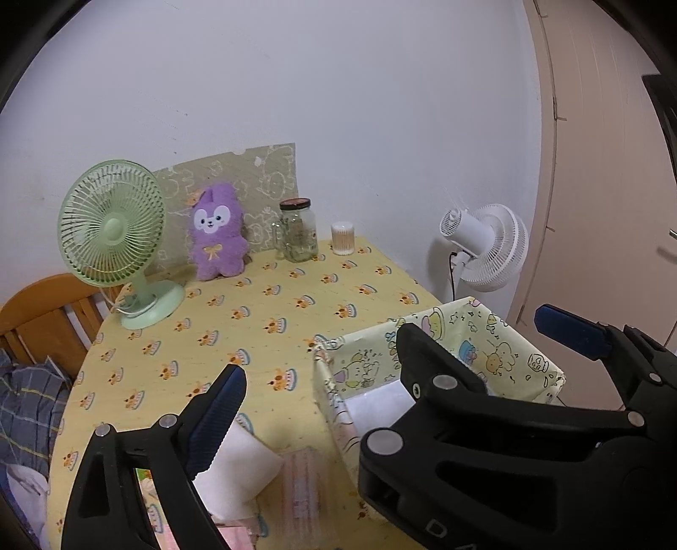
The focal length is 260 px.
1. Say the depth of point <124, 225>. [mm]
292 mm
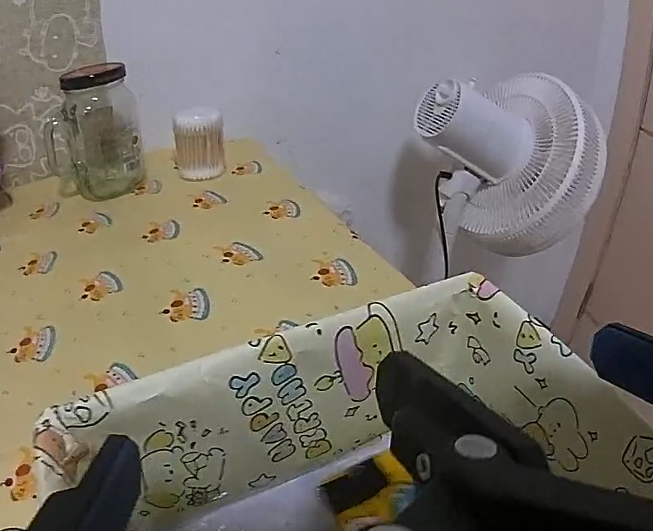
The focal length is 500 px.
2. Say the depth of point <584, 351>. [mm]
1224 mm
